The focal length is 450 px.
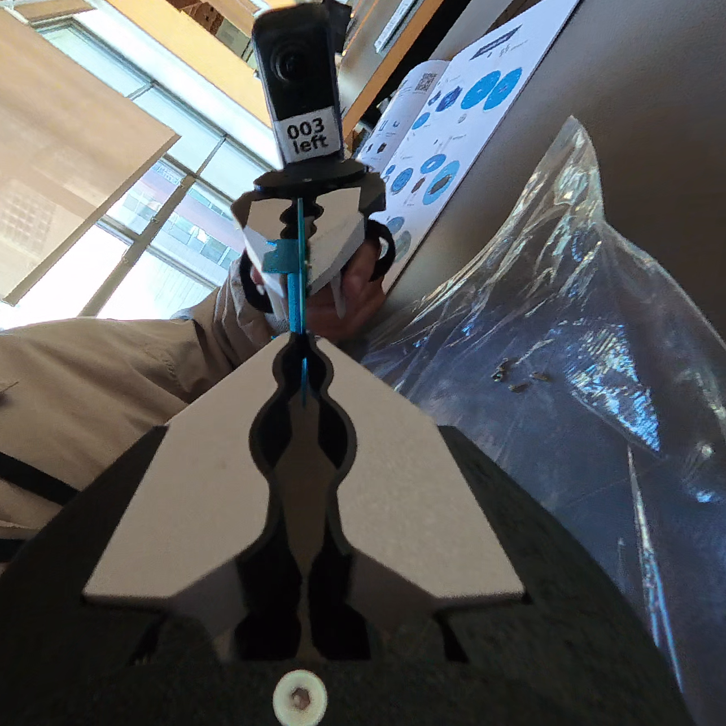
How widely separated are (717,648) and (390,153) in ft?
1.779

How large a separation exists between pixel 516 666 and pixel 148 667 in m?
0.044

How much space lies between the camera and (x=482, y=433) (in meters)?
0.209

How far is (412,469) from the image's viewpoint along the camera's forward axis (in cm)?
8.6

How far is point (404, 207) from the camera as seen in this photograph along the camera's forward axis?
436 mm

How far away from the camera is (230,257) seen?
11.534 ft

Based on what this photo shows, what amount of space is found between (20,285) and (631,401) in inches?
91.87

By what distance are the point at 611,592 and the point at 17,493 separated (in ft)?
1.227

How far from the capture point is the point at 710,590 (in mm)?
120

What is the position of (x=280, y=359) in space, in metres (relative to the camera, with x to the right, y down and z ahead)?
(-0.022, -0.001, 0.118)

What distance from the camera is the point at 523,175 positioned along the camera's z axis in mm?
297

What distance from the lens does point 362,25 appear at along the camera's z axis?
2.028 metres

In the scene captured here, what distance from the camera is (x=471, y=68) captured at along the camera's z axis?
0.468 meters

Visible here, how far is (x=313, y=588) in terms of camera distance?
24.4 centimetres

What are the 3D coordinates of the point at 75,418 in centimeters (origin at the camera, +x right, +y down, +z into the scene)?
(-24.8, 4.7, 35.9)

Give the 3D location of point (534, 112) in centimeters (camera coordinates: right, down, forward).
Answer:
(10.9, -16.5, 32.8)
